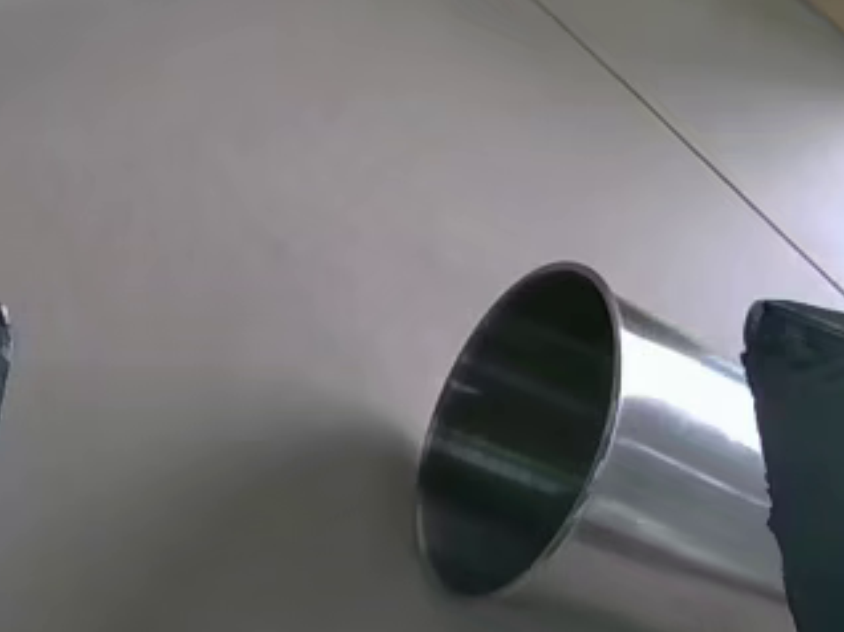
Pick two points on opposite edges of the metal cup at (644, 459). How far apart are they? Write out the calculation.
Actual span ≈ 4.6 cm
Edges: (605, 612), (677, 332)
Span in pixels = √((677 - 605)² + (612 - 332)²) = 289 px
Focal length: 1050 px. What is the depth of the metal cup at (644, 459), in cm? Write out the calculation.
Depth = focal length · actual span / span in pixels = 1050 · 4.6 / 289 = 16.7 cm
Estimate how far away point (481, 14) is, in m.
0.293
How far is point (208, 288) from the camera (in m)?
0.206
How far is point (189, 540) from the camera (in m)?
0.175
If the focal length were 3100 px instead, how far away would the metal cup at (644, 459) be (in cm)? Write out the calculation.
Depth = focal length · actual span / span in pixels = 3100 · 4.6 / 289 = 49.3 cm
